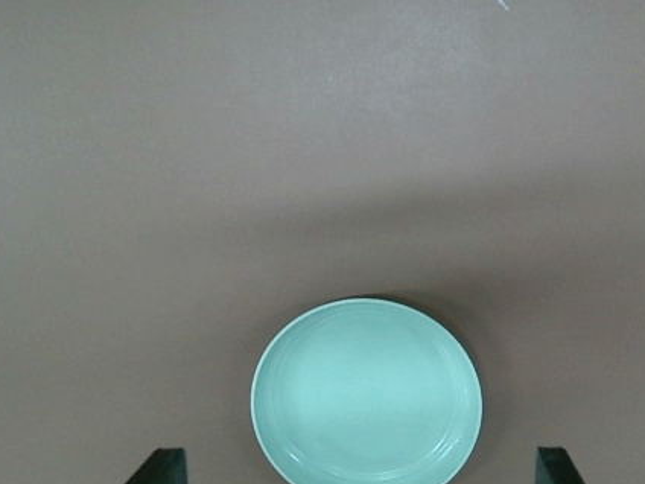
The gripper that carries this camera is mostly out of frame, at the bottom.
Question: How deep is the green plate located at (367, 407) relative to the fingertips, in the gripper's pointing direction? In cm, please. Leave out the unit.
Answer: 35.5

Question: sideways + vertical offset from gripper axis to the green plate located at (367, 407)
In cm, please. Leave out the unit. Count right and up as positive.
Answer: (-2.0, -12.1)

